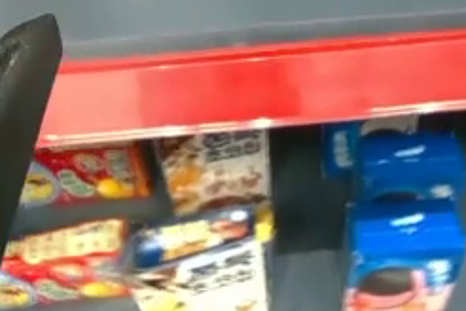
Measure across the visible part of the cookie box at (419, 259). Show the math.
True size ≈ 9.3 cm
Opposite edges: (351, 259), (463, 259)
Size in pixels = 463 - 351 = 112 px
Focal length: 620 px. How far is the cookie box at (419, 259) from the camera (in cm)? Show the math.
Distance = focal length × true size / size in pixels = 620 × 9.3 / 112 = 51.5 cm
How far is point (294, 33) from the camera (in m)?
0.274
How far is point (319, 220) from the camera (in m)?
0.650
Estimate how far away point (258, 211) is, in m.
0.508
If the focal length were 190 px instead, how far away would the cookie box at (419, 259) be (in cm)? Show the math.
Distance = focal length × true size / size in pixels = 190 × 9.3 / 112 = 15.8 cm
